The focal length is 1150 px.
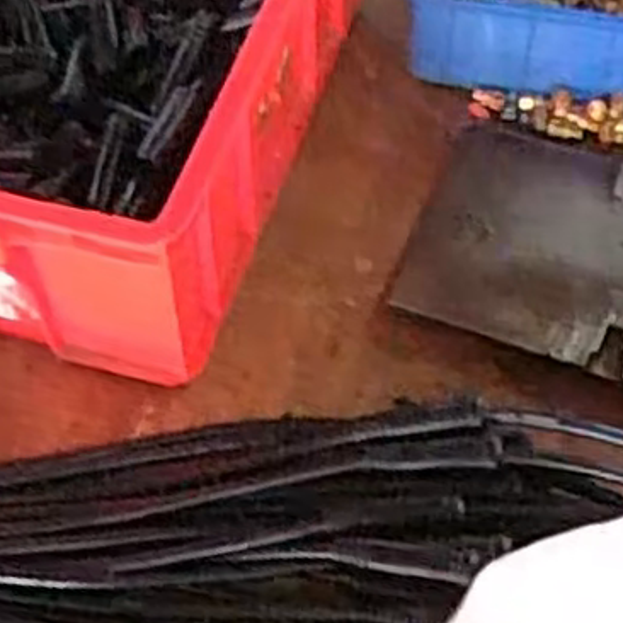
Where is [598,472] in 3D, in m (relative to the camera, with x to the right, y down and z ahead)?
(0.151, 0.085, 0.612)

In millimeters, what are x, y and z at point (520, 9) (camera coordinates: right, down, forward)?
(139, -202, 778)

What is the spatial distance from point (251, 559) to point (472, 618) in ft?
0.573

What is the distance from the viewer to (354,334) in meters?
0.716

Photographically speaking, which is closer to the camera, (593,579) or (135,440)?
(593,579)

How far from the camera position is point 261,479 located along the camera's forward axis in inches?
24.63

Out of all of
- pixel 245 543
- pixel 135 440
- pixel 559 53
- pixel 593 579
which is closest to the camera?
pixel 593 579

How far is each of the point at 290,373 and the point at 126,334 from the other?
0.333ft

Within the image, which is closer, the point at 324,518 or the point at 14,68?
the point at 324,518

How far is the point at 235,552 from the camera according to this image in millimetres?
603

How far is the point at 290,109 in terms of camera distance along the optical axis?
0.787 metres

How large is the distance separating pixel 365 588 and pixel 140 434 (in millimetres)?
173

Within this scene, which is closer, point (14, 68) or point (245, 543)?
point (245, 543)

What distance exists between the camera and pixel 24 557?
60.4cm

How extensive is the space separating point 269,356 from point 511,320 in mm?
148

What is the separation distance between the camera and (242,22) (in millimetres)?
720

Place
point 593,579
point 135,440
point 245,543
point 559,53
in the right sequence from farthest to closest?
point 559,53
point 135,440
point 245,543
point 593,579

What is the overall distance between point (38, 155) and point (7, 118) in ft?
0.104

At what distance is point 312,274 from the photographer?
0.755 meters

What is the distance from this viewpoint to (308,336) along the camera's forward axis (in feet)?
2.340

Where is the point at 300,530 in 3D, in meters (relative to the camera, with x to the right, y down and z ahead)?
(-0.006, 0.115, 0.604)

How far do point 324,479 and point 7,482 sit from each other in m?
0.178

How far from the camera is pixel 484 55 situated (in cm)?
81.4
